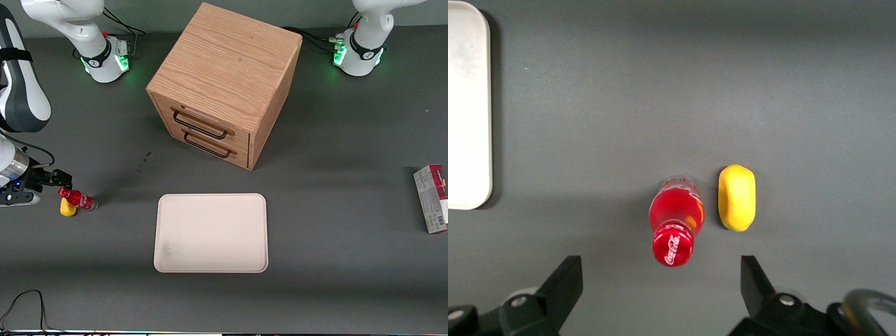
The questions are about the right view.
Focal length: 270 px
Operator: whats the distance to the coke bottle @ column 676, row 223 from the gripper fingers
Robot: ~1.5 inches
